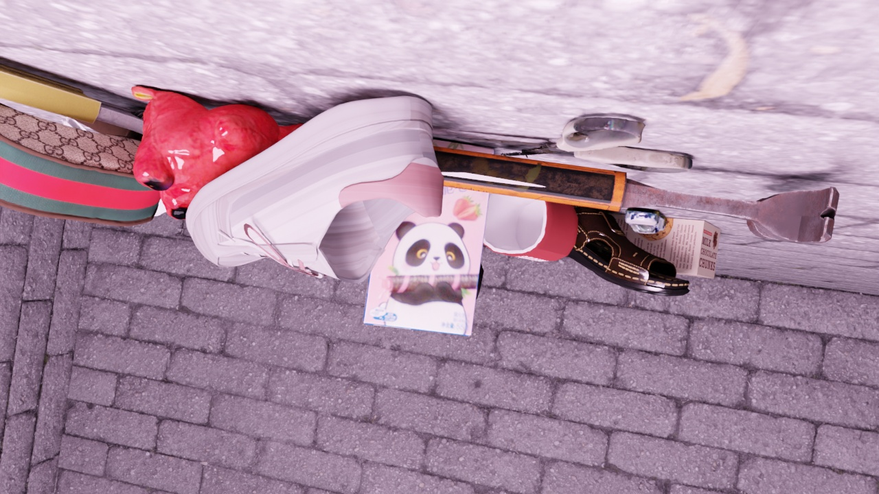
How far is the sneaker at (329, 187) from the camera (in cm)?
43.4
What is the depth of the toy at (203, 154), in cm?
47.2
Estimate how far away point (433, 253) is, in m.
0.492
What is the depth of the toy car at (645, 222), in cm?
78.9
